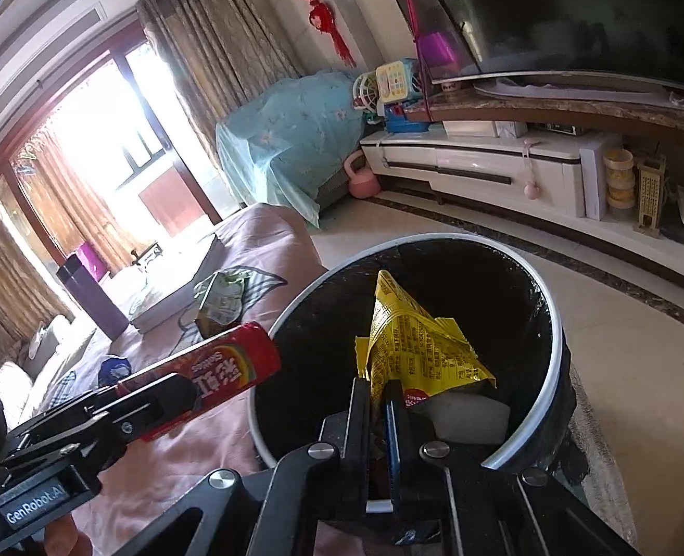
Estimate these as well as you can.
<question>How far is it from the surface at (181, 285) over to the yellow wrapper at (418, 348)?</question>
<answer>I'd say 428 millimetres.</answer>
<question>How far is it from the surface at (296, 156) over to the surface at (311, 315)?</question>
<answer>I'd say 1460 millimetres.</answer>
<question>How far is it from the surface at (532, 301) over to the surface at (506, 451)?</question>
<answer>I'd say 101 millimetres.</answer>
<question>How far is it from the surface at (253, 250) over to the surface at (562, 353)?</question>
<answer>I'd say 442 millimetres.</answer>
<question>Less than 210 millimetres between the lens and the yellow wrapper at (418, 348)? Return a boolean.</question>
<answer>True</answer>
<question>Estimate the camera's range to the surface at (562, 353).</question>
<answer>That's 122 millimetres.</answer>
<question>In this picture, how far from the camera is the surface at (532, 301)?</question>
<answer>Maybe 169 millimetres.</answer>
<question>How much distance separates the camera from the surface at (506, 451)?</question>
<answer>Roughly 102 millimetres from the viewpoint.</answer>
